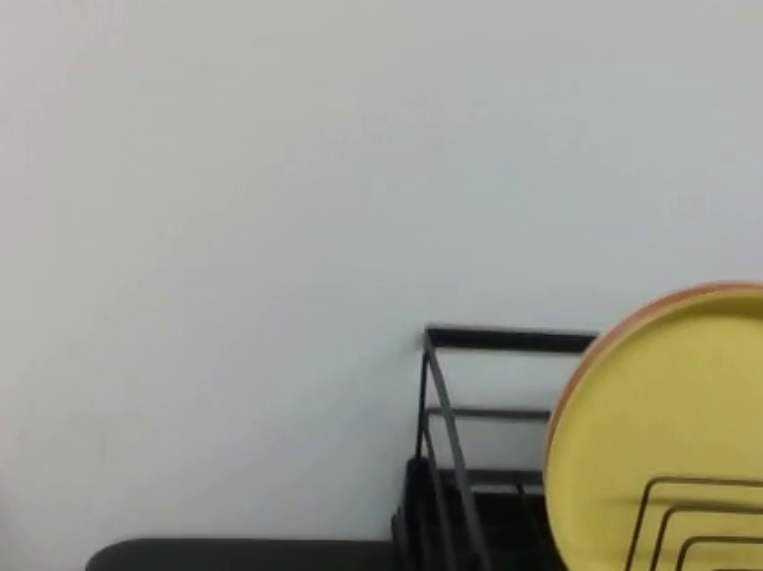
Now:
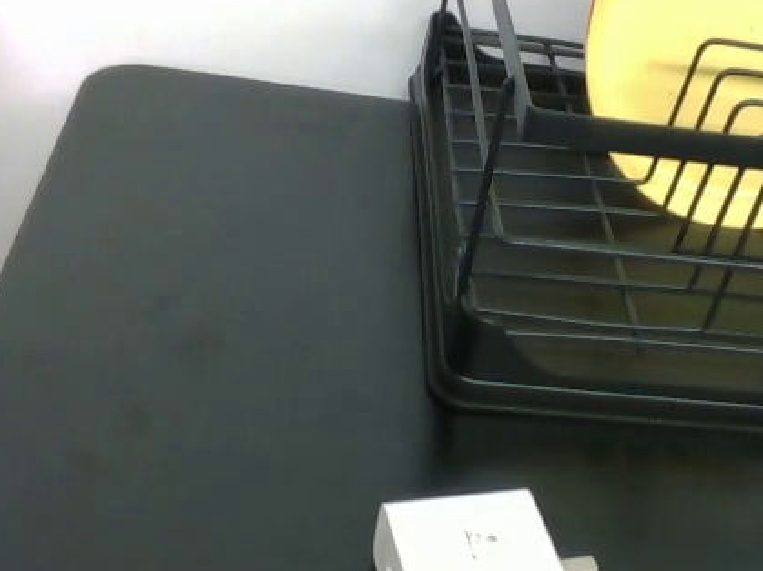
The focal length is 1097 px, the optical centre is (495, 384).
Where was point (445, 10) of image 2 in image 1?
[419, 456]
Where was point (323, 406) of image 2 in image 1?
out of view
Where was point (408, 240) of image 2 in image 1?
out of view
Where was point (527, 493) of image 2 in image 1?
out of view
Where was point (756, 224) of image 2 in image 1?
out of view
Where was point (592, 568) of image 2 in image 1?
out of view
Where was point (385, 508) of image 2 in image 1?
out of view
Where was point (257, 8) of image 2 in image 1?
[249, 474]
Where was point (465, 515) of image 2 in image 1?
out of view
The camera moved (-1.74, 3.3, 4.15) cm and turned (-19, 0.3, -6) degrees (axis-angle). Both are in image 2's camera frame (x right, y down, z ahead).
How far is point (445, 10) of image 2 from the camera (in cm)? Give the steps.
In image 1: (419, 456)
Lens distortion: small
Corrected for the turn = (419, 456) rotated by (19, -0.3, 6) degrees = (423, 77)
Disparity in y = 77 − 10 = 67 px
Pixels from centre = 77 − 384 = -307 px
Depth = (focal length × move down − pixels from centre × move ahead) ÷ disparity = (1097 × 3.3 − (-307) × 4.15) ÷ 67 = (3620.1 − (-1274.05)) ÷ 67 = 4894.15 ÷ 67 = 73.0 cm
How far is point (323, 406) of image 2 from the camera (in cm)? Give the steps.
In image 1: out of view, so can't triangulate
Estimated depth ≈ 46.1 cm
